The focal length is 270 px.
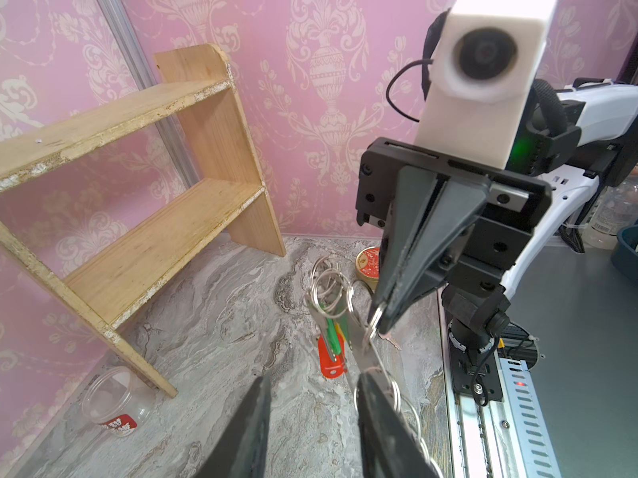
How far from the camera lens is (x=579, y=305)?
0.521 meters

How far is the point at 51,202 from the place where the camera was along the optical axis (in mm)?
517

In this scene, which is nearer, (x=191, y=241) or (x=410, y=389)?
(x=410, y=389)

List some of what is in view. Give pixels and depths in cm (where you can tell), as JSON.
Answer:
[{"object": "keys", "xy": [326, 363]}, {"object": "round red-lidded tin", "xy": [366, 263], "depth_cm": 64.4}, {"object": "keyring", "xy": [363, 345]}]

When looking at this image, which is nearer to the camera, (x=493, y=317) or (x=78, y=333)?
(x=493, y=317)

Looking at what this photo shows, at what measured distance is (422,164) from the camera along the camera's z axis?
0.497 ft

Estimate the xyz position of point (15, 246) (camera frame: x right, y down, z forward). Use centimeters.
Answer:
(-33.1, 0.8, 28.5)

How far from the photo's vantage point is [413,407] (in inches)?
17.49

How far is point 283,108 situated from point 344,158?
0.620 feet

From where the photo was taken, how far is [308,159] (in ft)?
2.364

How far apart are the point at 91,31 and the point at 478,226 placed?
822mm

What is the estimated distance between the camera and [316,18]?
1.731 feet

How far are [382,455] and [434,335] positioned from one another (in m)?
0.519

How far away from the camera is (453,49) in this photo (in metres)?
0.109

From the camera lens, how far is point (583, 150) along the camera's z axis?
0.370m

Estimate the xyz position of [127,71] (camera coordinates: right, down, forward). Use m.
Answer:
(-0.471, -0.388, 0.644)

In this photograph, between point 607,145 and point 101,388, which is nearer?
point 607,145

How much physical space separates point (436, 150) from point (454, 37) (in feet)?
0.217
